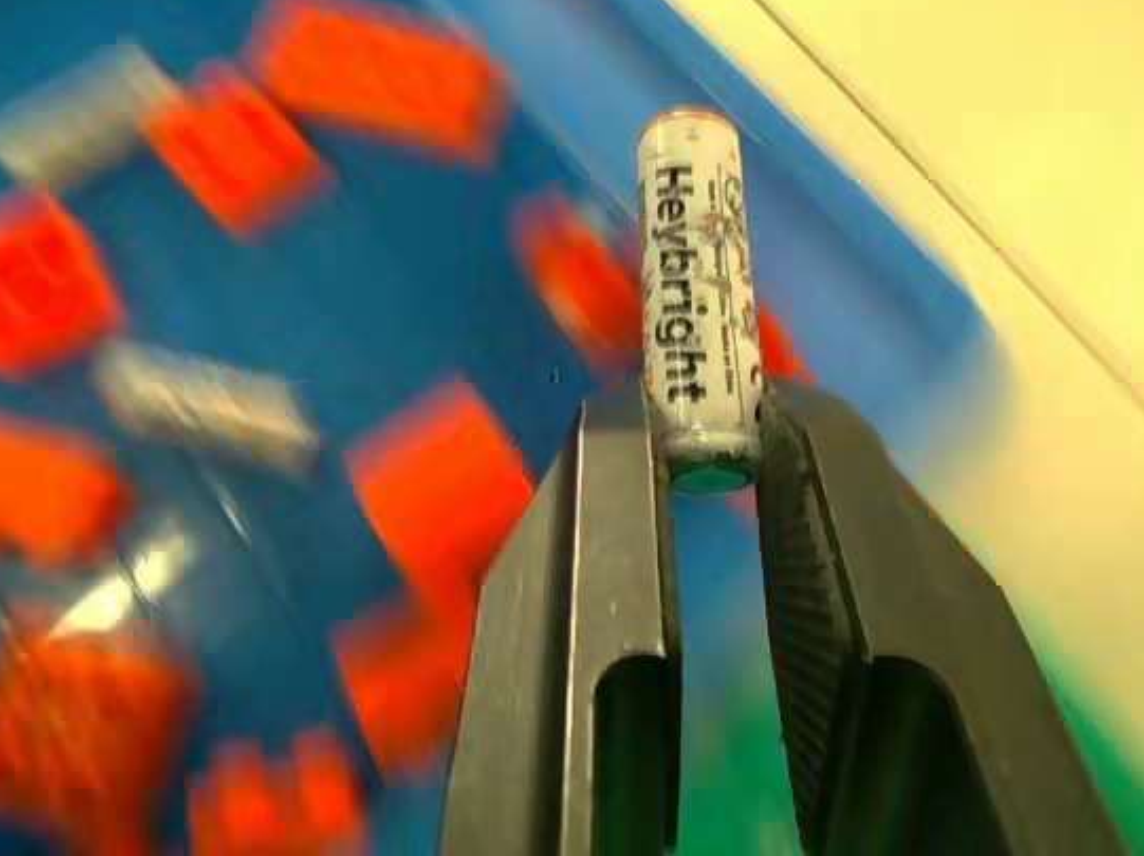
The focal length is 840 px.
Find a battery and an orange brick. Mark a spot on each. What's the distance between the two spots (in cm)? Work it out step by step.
Battery: at (700, 318), depth ~ 10.0 cm
Orange brick: at (231, 146), depth ~ 21.5 cm
Gap across the image ~ 11.5 cm
Depth gap = 21.5 - 10.0 = 11.5 cm
Distance = sqrt(gap across the image**2 + depth gap**2) = sqrt(11.5**2 + 11.5**2) = 16.3 cm
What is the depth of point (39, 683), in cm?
16.3
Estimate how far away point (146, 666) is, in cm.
16.7
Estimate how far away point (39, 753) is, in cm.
15.8
